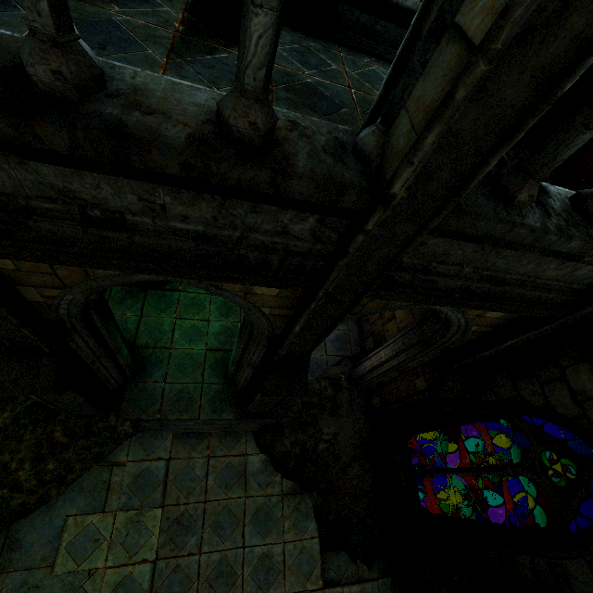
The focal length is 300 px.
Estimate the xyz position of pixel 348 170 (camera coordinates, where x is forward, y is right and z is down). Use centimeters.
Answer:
(199, 35, -84)

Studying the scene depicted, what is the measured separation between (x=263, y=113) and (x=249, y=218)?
0.72 meters

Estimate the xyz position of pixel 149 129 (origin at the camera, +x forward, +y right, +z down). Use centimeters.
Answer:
(163, -81, -92)

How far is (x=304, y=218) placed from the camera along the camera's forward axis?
2291 millimetres

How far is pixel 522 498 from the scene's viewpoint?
8.20m

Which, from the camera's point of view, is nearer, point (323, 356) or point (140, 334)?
point (140, 334)

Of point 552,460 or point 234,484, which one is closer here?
point 234,484

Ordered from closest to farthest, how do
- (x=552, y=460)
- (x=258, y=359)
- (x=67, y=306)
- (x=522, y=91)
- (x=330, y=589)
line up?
(x=522, y=91) → (x=67, y=306) → (x=258, y=359) → (x=330, y=589) → (x=552, y=460)

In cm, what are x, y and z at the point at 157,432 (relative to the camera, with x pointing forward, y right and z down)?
(632, -295, 290)

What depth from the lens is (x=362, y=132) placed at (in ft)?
6.92

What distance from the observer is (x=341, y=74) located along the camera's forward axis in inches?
203

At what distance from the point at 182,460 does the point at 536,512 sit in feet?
31.2

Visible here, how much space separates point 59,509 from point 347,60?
32.0 feet

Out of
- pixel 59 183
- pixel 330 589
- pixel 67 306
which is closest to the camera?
pixel 59 183

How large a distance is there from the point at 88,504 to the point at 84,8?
779 centimetres

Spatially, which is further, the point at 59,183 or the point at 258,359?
the point at 258,359

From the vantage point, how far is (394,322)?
743cm

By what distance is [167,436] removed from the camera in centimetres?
633

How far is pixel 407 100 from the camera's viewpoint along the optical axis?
1751 millimetres

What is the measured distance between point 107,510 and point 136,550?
887mm

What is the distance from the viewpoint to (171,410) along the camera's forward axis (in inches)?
254

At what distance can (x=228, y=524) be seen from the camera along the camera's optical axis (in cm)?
593

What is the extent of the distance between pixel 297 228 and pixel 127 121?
1.27 metres
